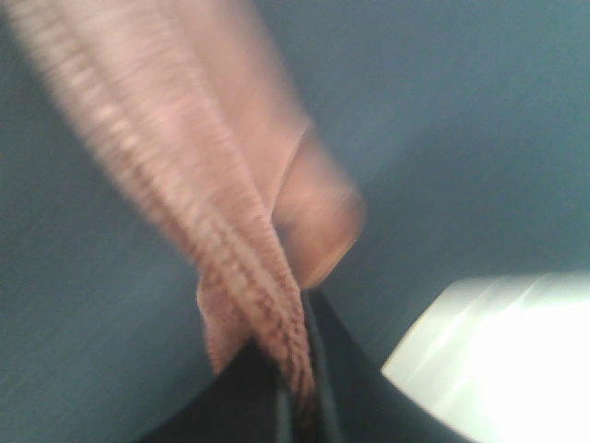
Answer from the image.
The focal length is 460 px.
(1) In three-dimensional space, how far apart are the spot at 107,180 and the spot at 583,73 in millimeters? Leave out the unit.
Solution: 328
(2) In three-dimensional space, how far apart are the spot at 161,305 and the spot at 67,295 in millimeters? Leave out the unit.
Solution: 42
(3) In three-dimensional space, how far apart are the spot at 71,401 and the spot at 6,17 in millimeters? Leave out the unit.
Solution: 179
(4) In terms of distance to the camera, which is greater: the spot at 161,305 or the spot at 583,73?
Solution: spot at 583,73
(5) Tell me by how much the spot at 466,187 is farther from the camera than the spot at 107,180. I need it in millimeters. Leave out the unit.
Solution: 67
(6) Let me know the depth of the spot at 71,401. I need it in millimeters. Leave out the unit.
Solution: 211
